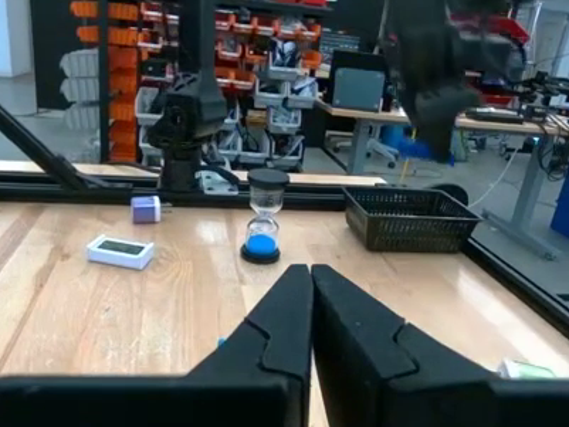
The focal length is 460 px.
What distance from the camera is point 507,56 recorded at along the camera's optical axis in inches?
19.39

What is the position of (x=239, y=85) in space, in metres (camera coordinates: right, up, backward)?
(-0.219, 0.611, -2.182)

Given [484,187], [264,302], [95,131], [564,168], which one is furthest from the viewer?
[484,187]

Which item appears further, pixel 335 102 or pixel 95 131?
pixel 95 131

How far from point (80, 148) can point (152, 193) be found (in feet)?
8.064

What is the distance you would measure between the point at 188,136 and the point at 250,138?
5.749 feet

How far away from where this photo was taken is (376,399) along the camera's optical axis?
0.062m

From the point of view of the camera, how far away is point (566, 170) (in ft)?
10.069

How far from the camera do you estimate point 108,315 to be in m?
0.395

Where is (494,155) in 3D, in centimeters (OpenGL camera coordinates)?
(211.5, 59.0, -472.9)

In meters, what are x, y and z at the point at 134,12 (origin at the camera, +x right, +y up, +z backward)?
(-0.760, 1.016, -2.259)

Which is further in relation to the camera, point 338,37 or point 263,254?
point 338,37

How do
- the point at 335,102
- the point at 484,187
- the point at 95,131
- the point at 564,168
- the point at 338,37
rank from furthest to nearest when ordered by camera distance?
the point at 338,37 > the point at 484,187 > the point at 564,168 > the point at 95,131 > the point at 335,102

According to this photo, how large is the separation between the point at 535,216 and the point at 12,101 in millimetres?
4189

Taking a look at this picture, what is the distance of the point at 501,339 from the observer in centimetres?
43.6

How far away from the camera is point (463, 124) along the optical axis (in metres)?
2.356

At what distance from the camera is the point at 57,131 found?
3.224 meters

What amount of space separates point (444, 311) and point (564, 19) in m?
5.529

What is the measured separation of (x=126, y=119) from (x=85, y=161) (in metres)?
0.451

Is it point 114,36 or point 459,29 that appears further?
point 114,36

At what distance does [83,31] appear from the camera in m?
2.366

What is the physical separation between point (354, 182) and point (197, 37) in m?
0.396

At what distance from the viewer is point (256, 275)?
0.492m
